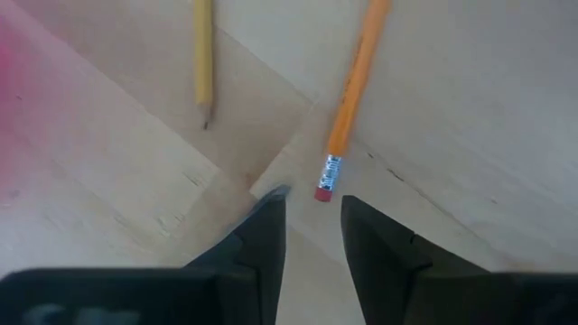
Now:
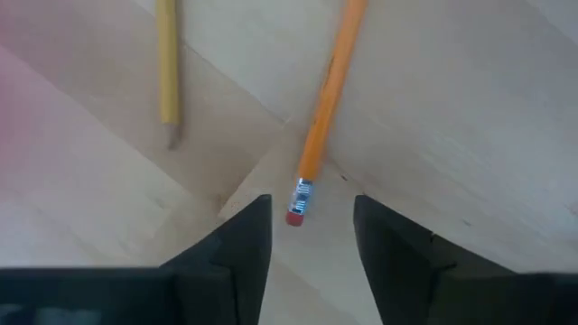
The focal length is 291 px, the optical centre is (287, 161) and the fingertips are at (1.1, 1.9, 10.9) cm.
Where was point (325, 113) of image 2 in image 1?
[353, 93]
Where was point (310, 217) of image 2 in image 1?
[338, 192]
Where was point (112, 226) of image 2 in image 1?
[149, 202]
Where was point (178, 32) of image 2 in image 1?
[212, 18]
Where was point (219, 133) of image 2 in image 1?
[250, 113]
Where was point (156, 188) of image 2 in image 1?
[189, 165]
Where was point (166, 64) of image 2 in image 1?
[201, 47]
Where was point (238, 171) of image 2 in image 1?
[268, 150]
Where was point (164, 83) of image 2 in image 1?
[199, 65]
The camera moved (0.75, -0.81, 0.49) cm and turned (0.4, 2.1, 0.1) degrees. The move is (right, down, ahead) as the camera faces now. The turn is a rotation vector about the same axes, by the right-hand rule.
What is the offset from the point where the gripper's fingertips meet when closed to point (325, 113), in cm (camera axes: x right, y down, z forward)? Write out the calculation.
Match in image 1: (353, 93)
Lens distortion: small
Corrected for the turn = (353, 93) rotated by (-0.4, -2.1, -0.1) degrees = (342, 96)
Shift in x = 342 - 325 = 17 px
Pixels from centre = 342 - 287 = 55 px
Depth = (focal length * move right - pixels from centre * move ahead) / shift = (291 * 0.75 - 55 * 0.49) / 17 = (218.25 - 26.95) / 17 = 191.3 / 17 = 11.3 cm
Right of the camera = (x - centre x) * depth / focal length = (325 - 287) * 11.3 / 291 = 1.5 cm
Down from the camera = (y - centre y) * depth / focal length = (113 - 161) * 11.3 / 291 = -1.9 cm
Offset = (right, down, depth) - fingertips = (1.5, -1.9, 11.3) - (1.1, 1.9, 10.9) = (0.4, -3.8, 0.4) cm
Between the fingers? no
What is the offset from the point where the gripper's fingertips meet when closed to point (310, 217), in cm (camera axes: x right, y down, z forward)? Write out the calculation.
Match in image 1: (338, 192)
Lens distortion: small
Corrected for the turn = (338, 192) rotated by (-0.4, -2.1, -0.1) degrees = (327, 194)
Shift in y = 194 - 217 = -23 px
Pixels from centre = 194 - 161 = 33 px
Depth = (focal length * move down - pixels from centre * move ahead) / shift = (291 * (-0.81) - 33 * 0.49) / (-23) = (-235.71 - 16.17) / (-23) = -251.88 / (-23) = 11.0 cm
Right of the camera = (x - centre x) * depth / focal length = (310 - 287) * 11.0 / 291 = 0.9 cm
Down from the camera = (y - centre y) * depth / focal length = (217 - 161) * 11.0 / 291 = 2.1 cm
Offset = (right, down, depth) - fingertips = (0.9, 2.1, 11.0) - (1.1, 1.9, 10.9) = (-0.2, 0.2, 0.1) cm
Between the fingers? yes
